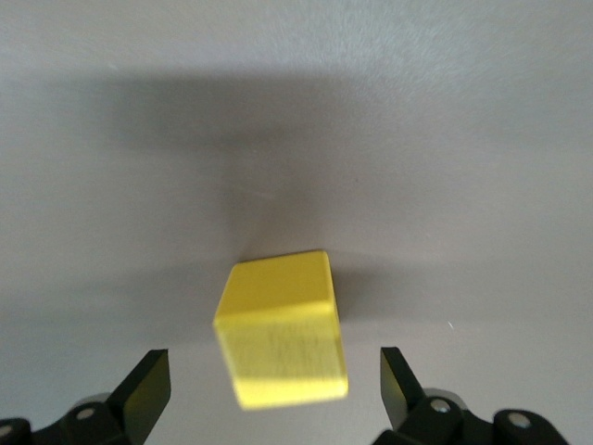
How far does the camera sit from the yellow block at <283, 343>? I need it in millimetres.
143 millimetres
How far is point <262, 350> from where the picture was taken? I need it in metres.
0.145 metres
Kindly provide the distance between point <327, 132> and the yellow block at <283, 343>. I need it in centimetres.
9.3 centimetres
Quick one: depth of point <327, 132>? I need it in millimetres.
161 millimetres
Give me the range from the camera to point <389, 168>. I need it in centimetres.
16.7 centimetres
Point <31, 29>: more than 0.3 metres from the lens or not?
no
